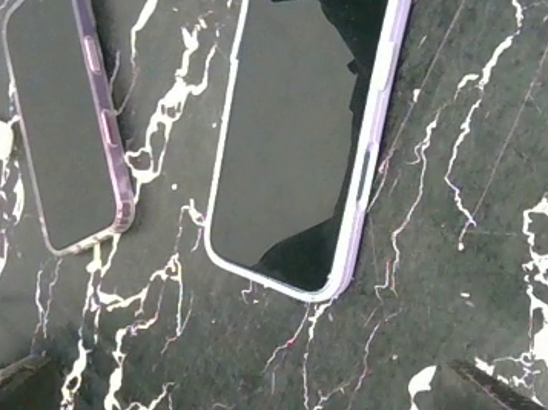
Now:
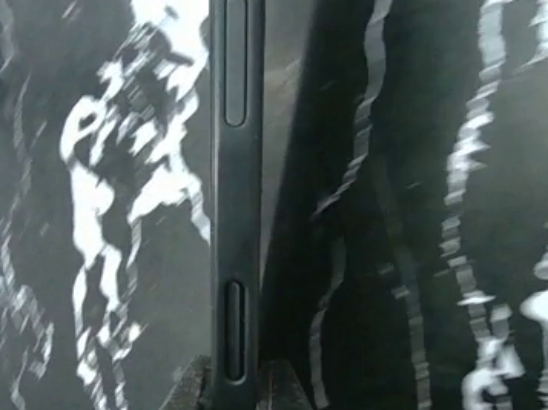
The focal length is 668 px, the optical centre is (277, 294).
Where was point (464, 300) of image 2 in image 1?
out of view
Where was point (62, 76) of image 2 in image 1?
[433, 336]
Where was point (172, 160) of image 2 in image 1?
out of view
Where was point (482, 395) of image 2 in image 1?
out of view
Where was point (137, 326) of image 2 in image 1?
out of view
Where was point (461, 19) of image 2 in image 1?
out of view
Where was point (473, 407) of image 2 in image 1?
out of view
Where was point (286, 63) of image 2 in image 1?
out of view
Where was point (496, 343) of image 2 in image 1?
out of view
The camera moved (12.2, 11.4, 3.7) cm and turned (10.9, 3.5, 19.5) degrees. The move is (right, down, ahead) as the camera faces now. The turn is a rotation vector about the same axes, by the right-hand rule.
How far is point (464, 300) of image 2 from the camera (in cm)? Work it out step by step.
In image 1: out of view, so can't triangulate
Depth by eye ≈ 15.1 cm
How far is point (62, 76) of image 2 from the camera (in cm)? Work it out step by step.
In image 1: (433, 336)
Lens distortion: small
With the camera's turn undone = (433, 336) rotated by (-10.9, -3.5, -19.5) degrees = (421, 414)
Disparity in x = 421 − 62 = 359 px
Pixels from centre = 421 − 277 = 144 px
Depth = (focal length × move right − pixels from centre × move ahead) ÷ disparity = (668 × 12.2 − 144 × 3.7) ÷ 359 = (8149.6 − 532.8) ÷ 359 = 7616.8 ÷ 359 = 21.2 cm
